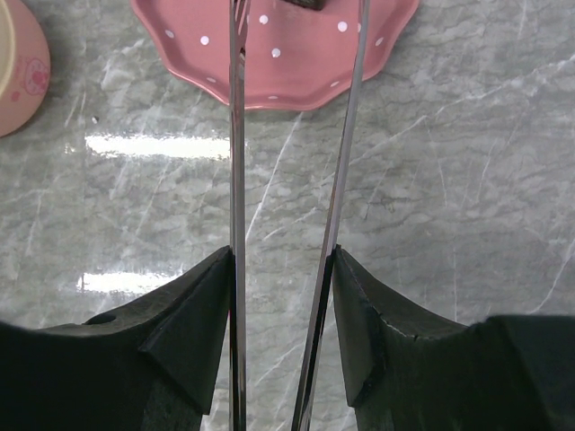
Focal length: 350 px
**At what distance from the camera does the pink bowl @ (24, 54) appear, in cm? Reply in plain English.**
The pink bowl @ (24, 54) sits about 22.7 centimetres away.

**Work out how far left or right the pink scalloped plate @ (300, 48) is from the claw. Use cm. Reply in plain English.**
It's 0.8 centimetres right.

**Left or right: which way must the jaws travel to line up with the pink bowl @ (24, 54)? Reply in plain English.**
For the pink bowl @ (24, 54), it's left.

